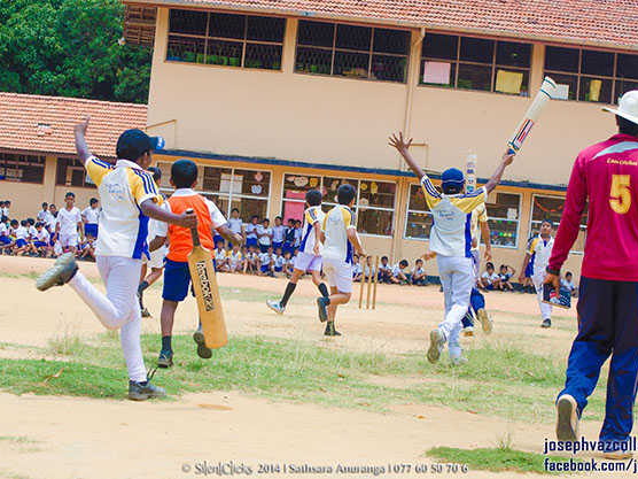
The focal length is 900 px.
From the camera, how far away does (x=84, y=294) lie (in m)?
6.15

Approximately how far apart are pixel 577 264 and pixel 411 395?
21986mm

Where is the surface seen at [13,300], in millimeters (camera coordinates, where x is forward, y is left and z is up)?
(13224, 4475, -890)

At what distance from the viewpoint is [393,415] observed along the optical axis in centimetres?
673

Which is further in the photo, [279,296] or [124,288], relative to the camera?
[279,296]

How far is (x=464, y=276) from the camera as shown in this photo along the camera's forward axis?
959 cm

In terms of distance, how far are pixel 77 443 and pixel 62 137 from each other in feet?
100

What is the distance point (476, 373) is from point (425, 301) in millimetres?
11478

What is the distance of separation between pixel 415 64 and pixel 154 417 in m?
22.6

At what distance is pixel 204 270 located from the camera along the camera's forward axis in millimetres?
6935

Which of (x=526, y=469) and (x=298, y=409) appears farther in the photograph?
(x=298, y=409)

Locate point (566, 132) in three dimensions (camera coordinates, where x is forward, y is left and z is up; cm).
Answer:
(2750, -755, 326)

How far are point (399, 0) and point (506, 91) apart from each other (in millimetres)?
4296

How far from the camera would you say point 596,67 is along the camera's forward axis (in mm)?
27805

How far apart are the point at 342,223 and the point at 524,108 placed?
16408mm

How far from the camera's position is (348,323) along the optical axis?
1372cm

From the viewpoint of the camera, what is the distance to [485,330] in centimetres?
1239

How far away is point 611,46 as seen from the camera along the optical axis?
87.1ft

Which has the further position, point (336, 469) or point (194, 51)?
point (194, 51)

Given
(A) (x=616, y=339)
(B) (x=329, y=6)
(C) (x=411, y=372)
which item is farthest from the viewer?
(B) (x=329, y=6)

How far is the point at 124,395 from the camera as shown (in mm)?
6576

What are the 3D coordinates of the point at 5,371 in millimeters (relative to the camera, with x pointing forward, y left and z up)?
(6773, 2352, -989)

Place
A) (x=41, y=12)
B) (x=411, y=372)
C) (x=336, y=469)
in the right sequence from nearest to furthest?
(x=336, y=469) < (x=411, y=372) < (x=41, y=12)
